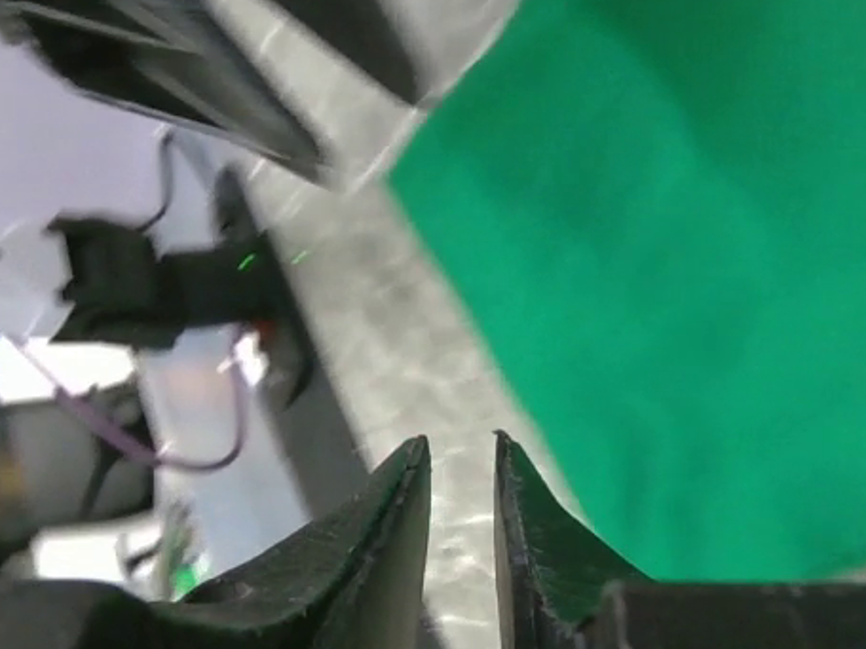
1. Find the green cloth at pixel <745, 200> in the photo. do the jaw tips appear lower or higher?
Lower
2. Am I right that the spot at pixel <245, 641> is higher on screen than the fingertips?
No
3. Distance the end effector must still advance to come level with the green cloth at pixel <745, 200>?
9.3 cm
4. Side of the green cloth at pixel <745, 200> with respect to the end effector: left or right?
Right
